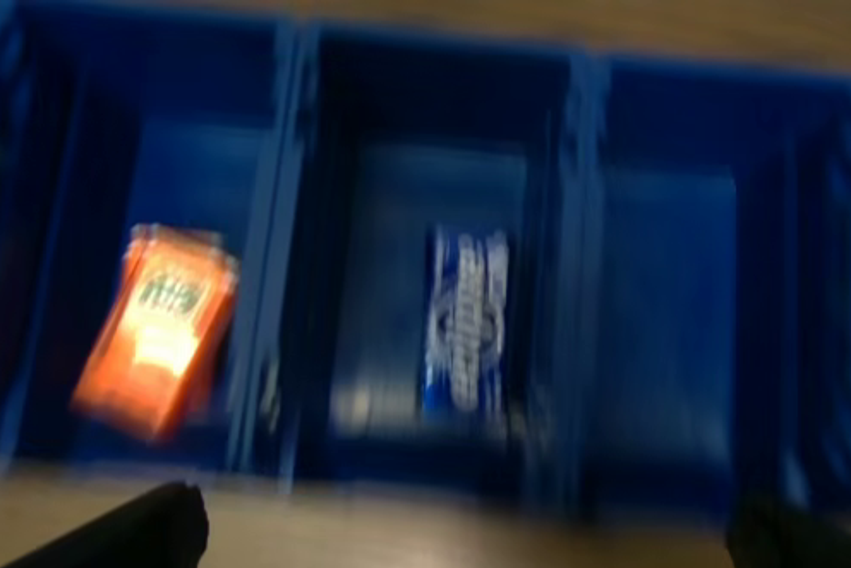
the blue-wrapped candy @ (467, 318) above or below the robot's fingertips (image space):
above
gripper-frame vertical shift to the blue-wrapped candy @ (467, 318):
0.03 m down
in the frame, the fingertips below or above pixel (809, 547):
above
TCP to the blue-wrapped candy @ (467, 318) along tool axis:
0.12 m
